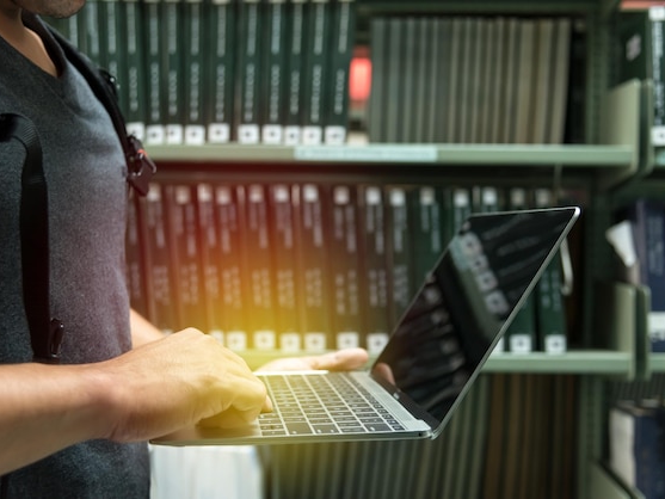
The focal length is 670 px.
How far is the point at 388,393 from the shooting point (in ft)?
2.79

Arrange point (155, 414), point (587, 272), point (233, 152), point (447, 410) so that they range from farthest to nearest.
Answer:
point (587, 272) > point (233, 152) > point (447, 410) > point (155, 414)

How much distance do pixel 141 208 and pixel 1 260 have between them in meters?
0.84

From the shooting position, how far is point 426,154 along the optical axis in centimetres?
132

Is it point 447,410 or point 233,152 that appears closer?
point 447,410

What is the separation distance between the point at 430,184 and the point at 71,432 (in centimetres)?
125

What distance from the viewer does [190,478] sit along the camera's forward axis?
1340 mm

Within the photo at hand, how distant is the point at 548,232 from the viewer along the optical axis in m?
0.72

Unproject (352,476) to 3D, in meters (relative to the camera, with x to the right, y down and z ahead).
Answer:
(0.05, 0.52, 1.53)

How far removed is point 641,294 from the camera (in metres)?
1.35

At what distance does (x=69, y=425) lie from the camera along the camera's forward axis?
1.55 ft

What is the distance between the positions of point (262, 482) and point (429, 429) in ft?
3.16

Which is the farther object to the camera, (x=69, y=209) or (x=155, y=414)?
(x=69, y=209)

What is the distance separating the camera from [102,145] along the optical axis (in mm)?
773

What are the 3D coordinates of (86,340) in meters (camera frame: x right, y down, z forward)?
(-0.26, 0.10, 0.69)

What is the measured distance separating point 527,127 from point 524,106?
0.15ft

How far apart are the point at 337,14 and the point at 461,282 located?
0.75 meters

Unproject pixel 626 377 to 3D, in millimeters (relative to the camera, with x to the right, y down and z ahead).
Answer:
(626, 274, 1424)

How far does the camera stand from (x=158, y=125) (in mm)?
1401

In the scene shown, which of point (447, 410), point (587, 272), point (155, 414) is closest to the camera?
point (155, 414)

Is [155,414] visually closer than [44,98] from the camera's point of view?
Yes

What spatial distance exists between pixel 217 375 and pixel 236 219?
865 mm

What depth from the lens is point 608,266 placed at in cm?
159
